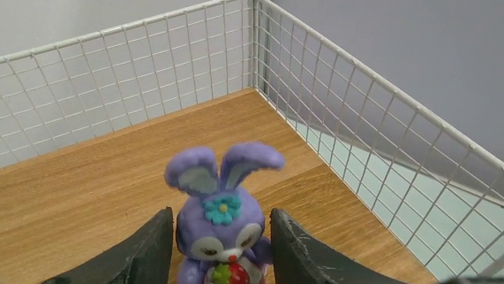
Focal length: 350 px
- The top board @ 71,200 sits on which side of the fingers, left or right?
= left
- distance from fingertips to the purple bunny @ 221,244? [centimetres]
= 2.1
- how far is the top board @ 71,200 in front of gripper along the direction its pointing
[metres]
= 0.038
